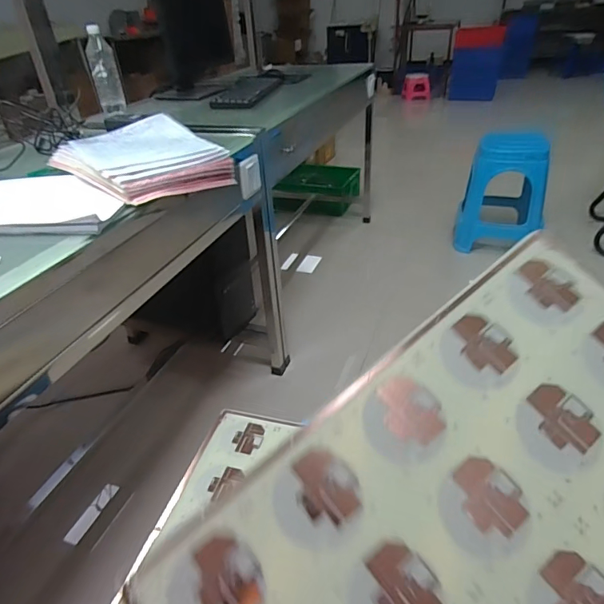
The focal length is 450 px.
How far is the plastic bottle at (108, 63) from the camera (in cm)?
124.1
